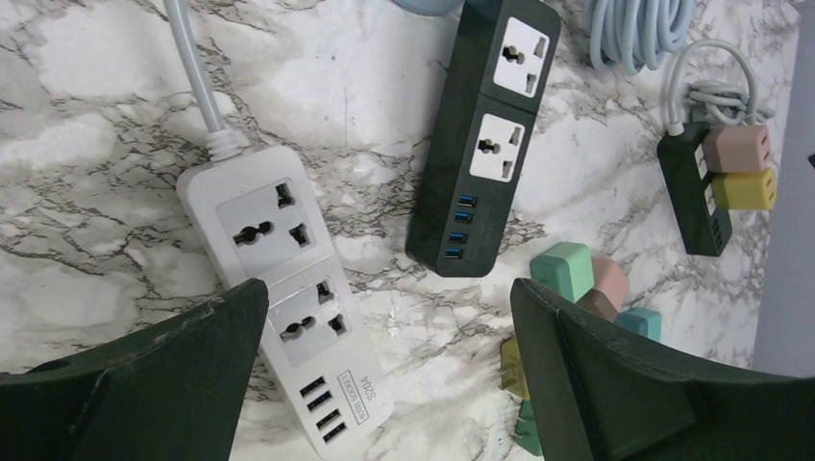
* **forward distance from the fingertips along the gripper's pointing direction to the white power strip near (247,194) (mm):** 41
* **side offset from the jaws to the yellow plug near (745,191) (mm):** right: 346
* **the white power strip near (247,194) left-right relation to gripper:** left
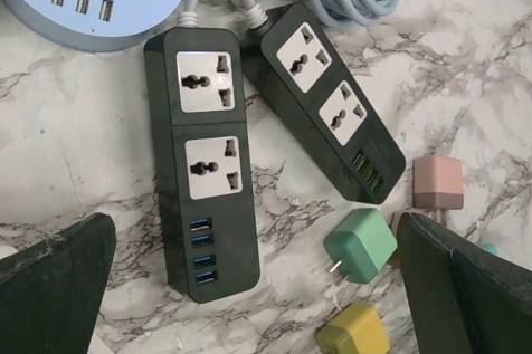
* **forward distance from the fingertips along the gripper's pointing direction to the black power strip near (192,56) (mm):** 142
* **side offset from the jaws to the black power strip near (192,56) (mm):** left: 42
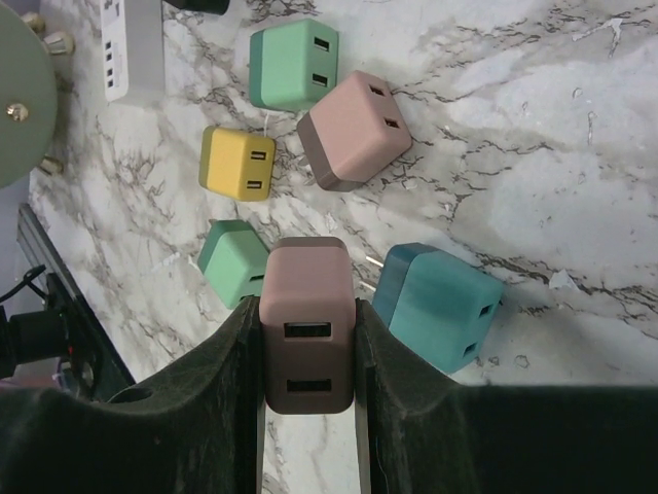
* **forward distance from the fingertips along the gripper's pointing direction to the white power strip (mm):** 270
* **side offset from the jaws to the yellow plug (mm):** left: 47
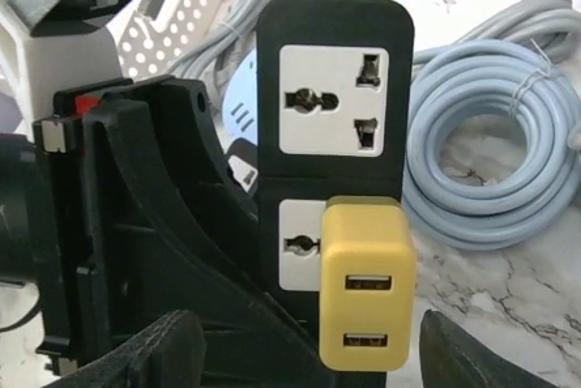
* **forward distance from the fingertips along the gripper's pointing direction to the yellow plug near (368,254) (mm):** 16
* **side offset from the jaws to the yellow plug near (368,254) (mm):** right: 16
